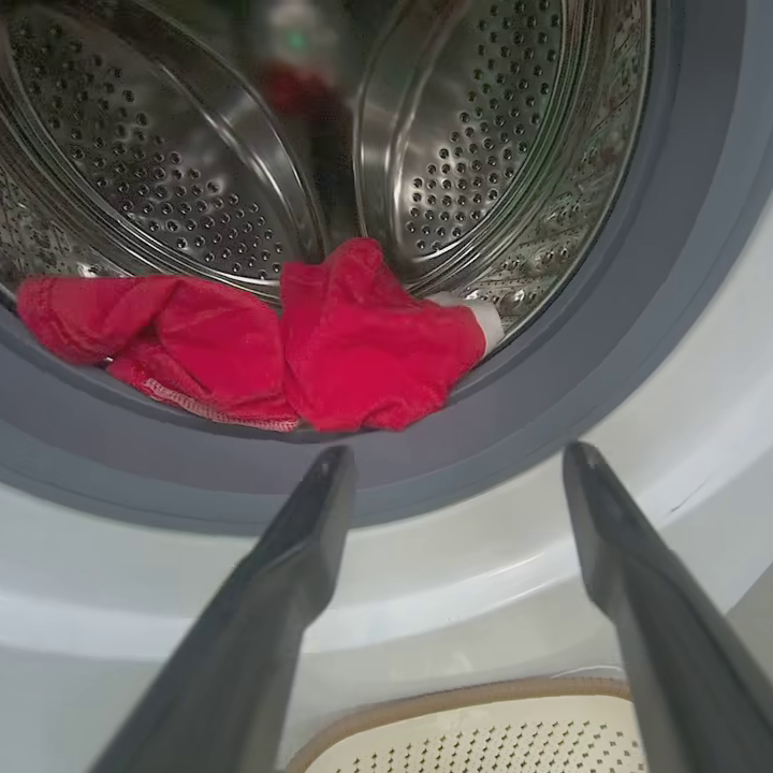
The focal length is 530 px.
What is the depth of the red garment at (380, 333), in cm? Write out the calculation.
Real size ≈ 10.3 cm
Edge pixels: (284, 336), (483, 331)
Size in the image = √((483 - 284)² + (336 - 331)²) = 199 px
Distance = focal length × real size / size in the image = 530 × 10.3 / 199 = 27.4 cm
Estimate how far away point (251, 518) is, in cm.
23.6
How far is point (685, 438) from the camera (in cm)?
26.1
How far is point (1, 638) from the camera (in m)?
0.222
